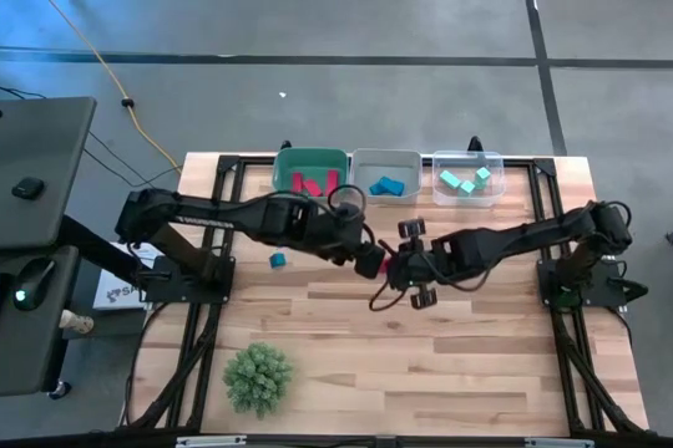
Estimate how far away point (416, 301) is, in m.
0.796
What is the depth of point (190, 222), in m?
0.643
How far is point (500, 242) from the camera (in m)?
0.647
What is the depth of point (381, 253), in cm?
71.5
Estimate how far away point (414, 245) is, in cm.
80.2
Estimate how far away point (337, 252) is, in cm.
72.8
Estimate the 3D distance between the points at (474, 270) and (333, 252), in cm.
25.1
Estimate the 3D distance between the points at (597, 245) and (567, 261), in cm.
25.3
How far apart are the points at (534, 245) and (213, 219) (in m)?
0.512
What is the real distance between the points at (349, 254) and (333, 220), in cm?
14.9
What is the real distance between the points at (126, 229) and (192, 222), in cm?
12.6
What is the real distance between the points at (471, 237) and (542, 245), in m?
0.113
